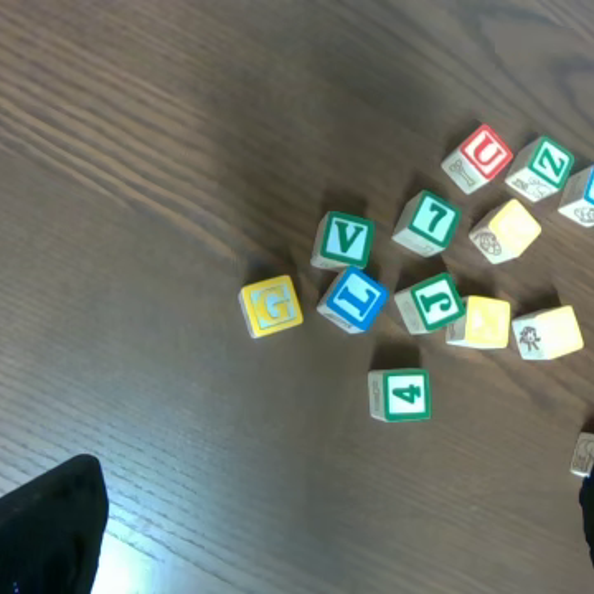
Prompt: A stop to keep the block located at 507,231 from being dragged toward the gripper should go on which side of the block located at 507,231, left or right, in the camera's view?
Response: Left

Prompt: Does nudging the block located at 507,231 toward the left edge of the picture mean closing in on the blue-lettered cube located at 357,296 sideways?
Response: Yes

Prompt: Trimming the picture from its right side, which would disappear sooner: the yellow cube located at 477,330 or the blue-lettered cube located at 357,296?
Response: The yellow cube

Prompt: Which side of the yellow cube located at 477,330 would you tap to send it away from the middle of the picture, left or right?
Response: Left

